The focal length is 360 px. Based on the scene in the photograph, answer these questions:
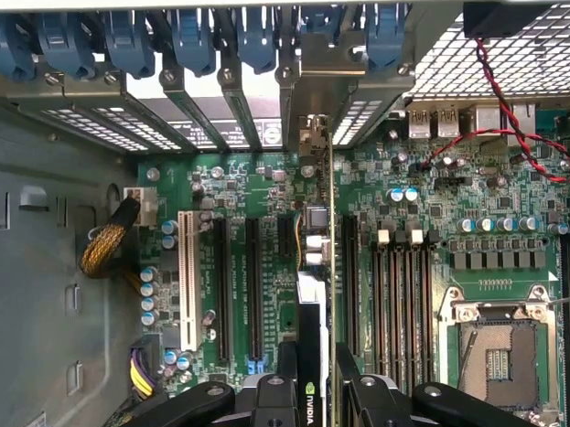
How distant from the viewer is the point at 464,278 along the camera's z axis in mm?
232

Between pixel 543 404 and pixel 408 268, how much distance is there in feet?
0.413

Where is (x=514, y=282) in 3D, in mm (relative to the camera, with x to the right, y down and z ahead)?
(150, 45, 232)

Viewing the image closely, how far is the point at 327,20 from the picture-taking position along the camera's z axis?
11.7 centimetres

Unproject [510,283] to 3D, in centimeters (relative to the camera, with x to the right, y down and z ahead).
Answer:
(14.7, 4.6, 23.1)

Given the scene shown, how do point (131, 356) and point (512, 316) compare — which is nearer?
point (131, 356)

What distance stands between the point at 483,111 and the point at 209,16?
16.6cm

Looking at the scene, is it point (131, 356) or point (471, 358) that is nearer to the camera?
point (131, 356)

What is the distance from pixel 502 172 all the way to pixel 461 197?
0.033 metres

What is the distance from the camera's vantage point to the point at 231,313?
233 mm

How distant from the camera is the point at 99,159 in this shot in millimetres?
203

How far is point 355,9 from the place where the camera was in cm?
11.4

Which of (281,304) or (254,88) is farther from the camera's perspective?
(281,304)

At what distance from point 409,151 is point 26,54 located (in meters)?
0.202

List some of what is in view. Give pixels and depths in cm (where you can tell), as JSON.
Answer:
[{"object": "open CPU socket", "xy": [498, 351], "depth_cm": 22.9}, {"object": "gpu", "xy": [312, 333]}]

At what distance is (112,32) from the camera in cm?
11.0

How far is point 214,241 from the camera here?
0.231 meters

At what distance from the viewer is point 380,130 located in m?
0.231
